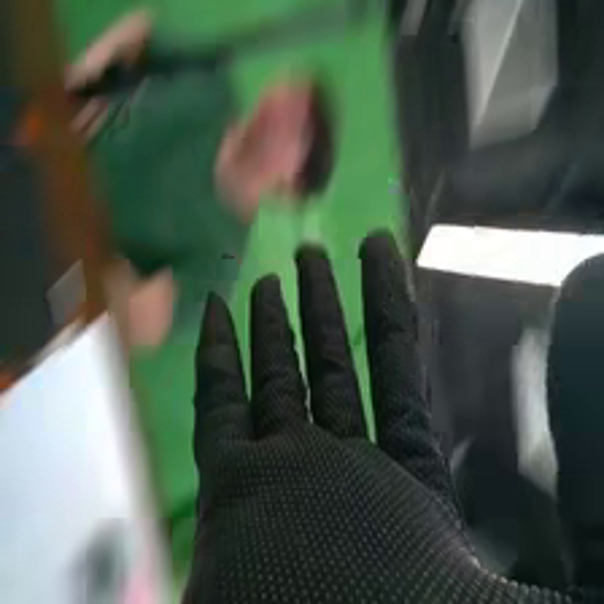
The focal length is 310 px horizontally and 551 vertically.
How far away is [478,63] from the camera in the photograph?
6.084 ft

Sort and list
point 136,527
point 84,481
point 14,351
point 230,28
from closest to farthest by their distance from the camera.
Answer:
point 14,351 → point 84,481 → point 136,527 → point 230,28

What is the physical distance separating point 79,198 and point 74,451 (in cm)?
18.7

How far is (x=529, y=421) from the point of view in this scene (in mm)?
1897

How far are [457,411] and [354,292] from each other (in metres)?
1.52

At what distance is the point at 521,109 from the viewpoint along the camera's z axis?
1.75 metres

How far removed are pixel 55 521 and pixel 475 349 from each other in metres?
2.50

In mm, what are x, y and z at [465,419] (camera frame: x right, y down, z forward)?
(1295, 543, 2449)

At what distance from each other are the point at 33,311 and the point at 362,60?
4.932 feet

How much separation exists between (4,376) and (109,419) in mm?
151

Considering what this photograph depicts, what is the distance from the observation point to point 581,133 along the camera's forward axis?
4.994 ft

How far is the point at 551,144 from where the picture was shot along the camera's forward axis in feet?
5.41

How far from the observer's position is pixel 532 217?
177.6 cm

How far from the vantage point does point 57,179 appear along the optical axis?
0.34m

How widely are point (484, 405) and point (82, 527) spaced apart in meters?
2.51

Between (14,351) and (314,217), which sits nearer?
(14,351)

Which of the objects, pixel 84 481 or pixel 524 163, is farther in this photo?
pixel 524 163

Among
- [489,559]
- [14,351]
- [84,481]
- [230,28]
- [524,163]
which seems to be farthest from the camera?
[489,559]

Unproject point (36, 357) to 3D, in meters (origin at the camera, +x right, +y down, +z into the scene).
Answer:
(-0.230, 0.028, 0.259)

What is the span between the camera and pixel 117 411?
38.8 centimetres

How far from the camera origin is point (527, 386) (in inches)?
74.16

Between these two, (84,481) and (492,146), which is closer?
(84,481)

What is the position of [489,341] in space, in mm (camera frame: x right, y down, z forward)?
(1296, 163, 2126)
